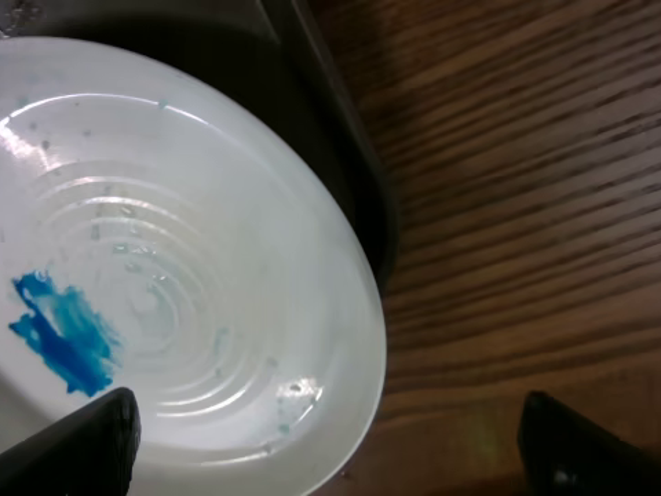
Tell me how far it is between the point at 529,407 and the point at 500,331. [cm] A rough figure will do. Spell it out.
nine centimetres
What is the depth separation between the point at 134,433 and the point at 138,81, the farther of the two, in cm? A rough figure will do. Spell it out.
four centimetres
Give me the range from the camera to the point at 500,331. [cm] A rough figure will do. Spell it out.
eighteen centimetres
Along the optical axis, what's the offset from the point at 656,69 to the point at 168,396, in cm? A rough figure will do. Spell it out.
six centimetres
Along the viewing direction, how far away is the point at 508,42, in cm? A rough figure will do. Spell it out.
twelve centimetres
distance from the point at 508,42 to the point at 168,396, in cm? A rough figure will do. Spell it out.
eighteen centimetres
